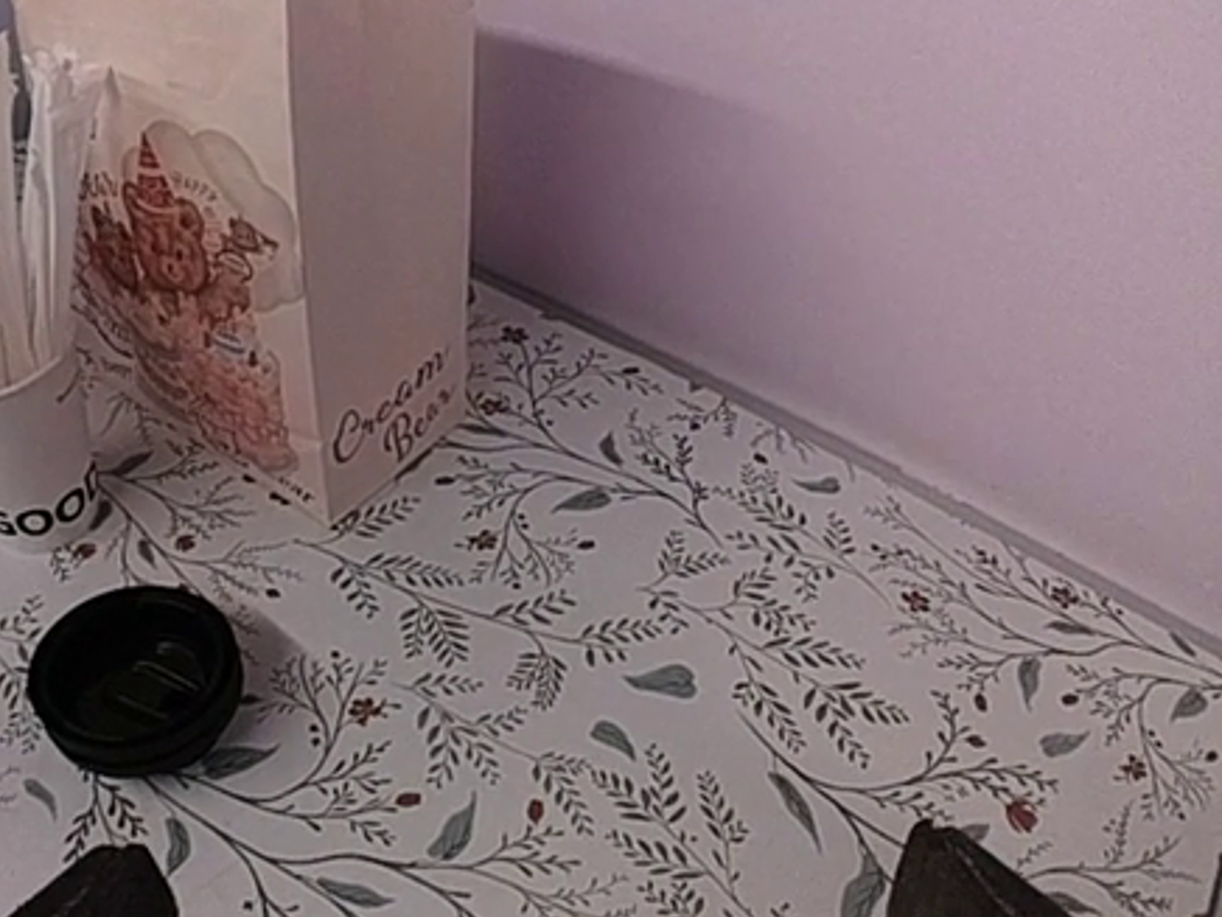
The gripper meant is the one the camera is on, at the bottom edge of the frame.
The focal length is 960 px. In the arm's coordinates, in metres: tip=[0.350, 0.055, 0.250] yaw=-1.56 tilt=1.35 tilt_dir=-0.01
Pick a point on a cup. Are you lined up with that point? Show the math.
Cup: at (18, 444)
Where the gripper would land if lowered vertically: below the picture
Error right in the picture ≈ -0.213 m
Error up in the picture ≈ 0.262 m
Picture right, in the arm's axes = (cos(yaw), sin(yaw)) = (cos(-1.56), sin(-1.56)) = (0.011, -1.000)
Picture up, in the arm's axes = (-sin(yaw), cos(yaw)) = (1.000, 0.011)
Move = error right * picture right + error up * picture up = -0.213 * (0.011, -1.000) + 0.262 * (1.000, 0.011) = (0.260, 0.216) m
Target = tip + move = (0.350, 0.055) + (0.260, 0.216) = (0.610, 0.271) m
Distance to move = sqrt(0.260^2 + 0.216^2) = 0.338 m
Lined up (within 0.02 m)? 0.338 >= 0.02, so no
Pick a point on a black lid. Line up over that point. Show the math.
Black lid: at (135, 677)
Where the gripper would land if lowered vertically: below the picture
Error right in the picture ≈ -0.147 m
Error up in the picture ≈ 0.187 m
Picture right, in the arm's axes = (cos(yaw), sin(yaw)) = (cos(-1.56), sin(-1.56)) = (0.011, -1.000)
Picture up, in the arm's axes = (-sin(yaw), cos(yaw)) = (1.000, 0.011)
Move = error right * picture right + error up * picture up = -0.147 * (0.011, -1.000) + 0.187 * (1.000, 0.011) = (0.185, 0.149) m
Target = tip + move = (0.350, 0.055) + (0.185, 0.149) = (0.535, 0.204) m
Distance to move = sqrt(0.185^2 + 0.149^2) = 0.238 m
Lined up already (within 0.02 m)? 0.238 >= 0.02, so no
